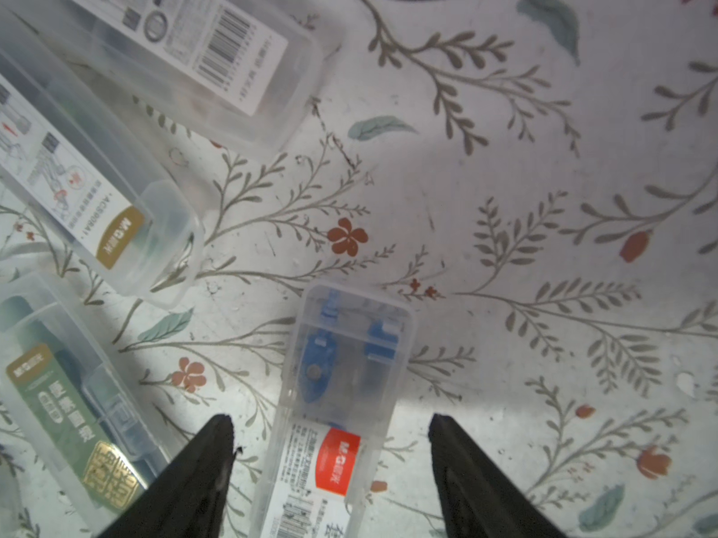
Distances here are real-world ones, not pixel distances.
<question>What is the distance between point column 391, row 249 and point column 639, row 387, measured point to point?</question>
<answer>about 4.1 inches</answer>
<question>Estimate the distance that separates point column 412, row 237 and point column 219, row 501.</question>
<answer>about 3.9 inches</answer>
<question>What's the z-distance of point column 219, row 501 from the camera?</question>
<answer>about 3.2 inches</answer>
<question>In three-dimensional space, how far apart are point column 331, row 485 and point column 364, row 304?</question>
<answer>about 2.6 inches</answer>
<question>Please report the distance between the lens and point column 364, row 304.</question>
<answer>about 4.7 inches</answer>
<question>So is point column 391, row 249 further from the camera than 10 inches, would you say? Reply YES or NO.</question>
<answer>NO</answer>
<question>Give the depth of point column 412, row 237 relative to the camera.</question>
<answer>about 4.6 inches</answer>
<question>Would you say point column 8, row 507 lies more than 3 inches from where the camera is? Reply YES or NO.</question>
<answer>YES</answer>
